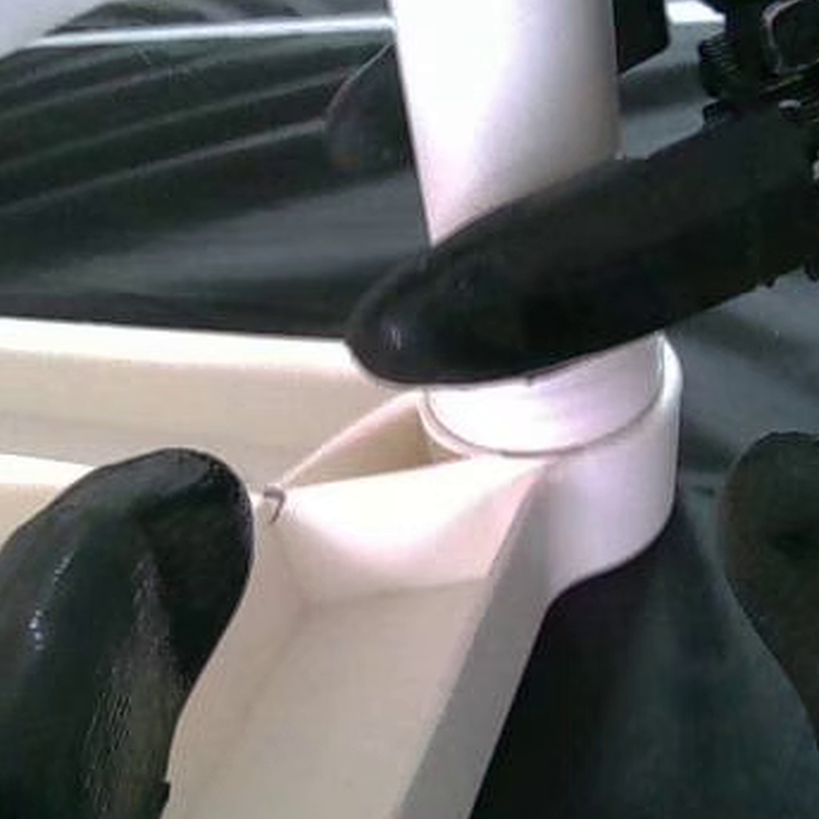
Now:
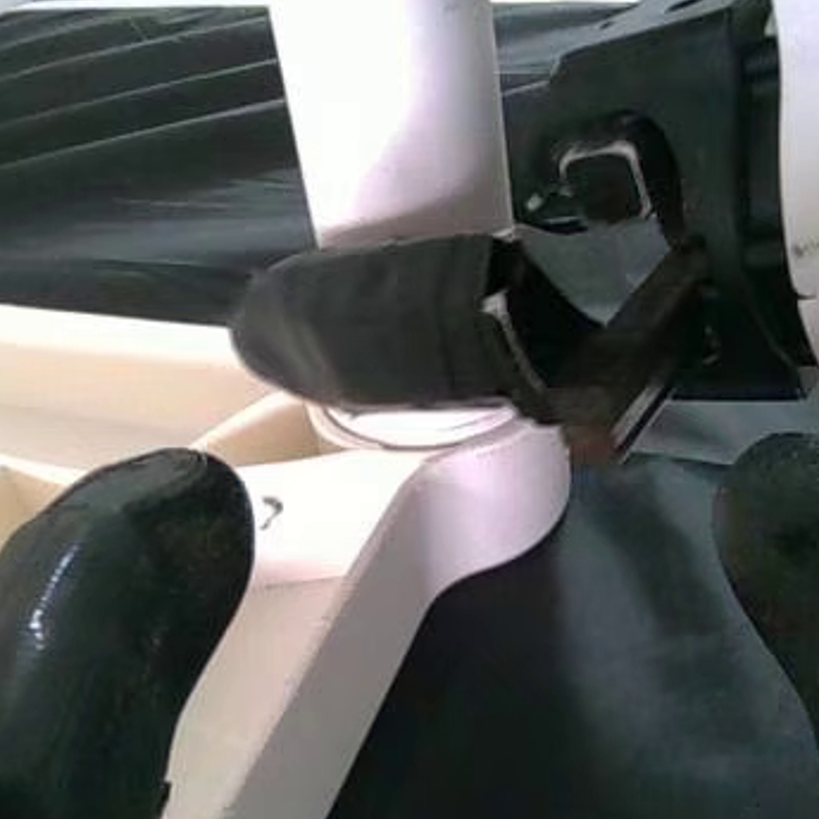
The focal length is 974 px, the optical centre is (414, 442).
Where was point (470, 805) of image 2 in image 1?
[564, 816]
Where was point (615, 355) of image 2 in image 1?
moved
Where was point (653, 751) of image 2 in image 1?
[744, 755]
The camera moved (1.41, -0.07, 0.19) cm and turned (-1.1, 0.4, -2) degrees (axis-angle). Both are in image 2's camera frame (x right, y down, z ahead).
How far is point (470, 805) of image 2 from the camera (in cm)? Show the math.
In image 1: (564, 816)
Lens distortion: small
Corrected for the turn = (564, 816) rotated by (1.1, -0.4, 2) degrees = (543, 799)
Shift in x = 543 - 470 = 73 px
Pixels from centre = 543 - 414 = 129 px
Depth = (focal length * move right - pixels from centre * move ahead) / shift = (974 * 1.41 - 129 * 0.19) / 73 = (1373.34 - 24.51) / 73 = 1348.83 / 73 = 18.5 cm
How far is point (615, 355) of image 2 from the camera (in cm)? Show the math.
In image 1: it moved, so can't triangulate
Depth by eye ≈ 13.0 cm
